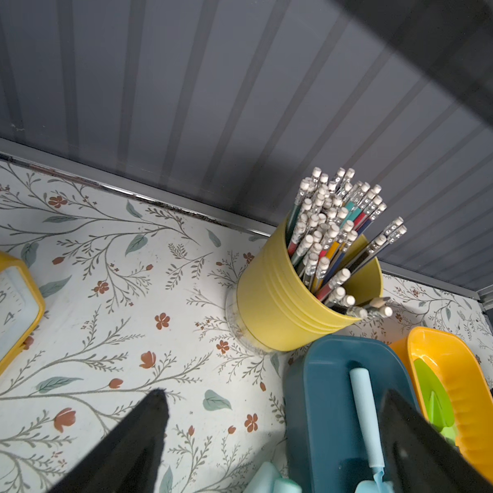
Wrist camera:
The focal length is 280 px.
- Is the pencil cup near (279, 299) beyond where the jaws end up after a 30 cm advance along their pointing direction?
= No.
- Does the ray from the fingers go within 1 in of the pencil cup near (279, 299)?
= No.
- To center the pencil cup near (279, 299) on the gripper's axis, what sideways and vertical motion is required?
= Right by 0.6 cm, then down by 6.1 cm.
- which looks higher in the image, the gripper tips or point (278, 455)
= The gripper tips.
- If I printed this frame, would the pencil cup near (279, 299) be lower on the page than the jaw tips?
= No.
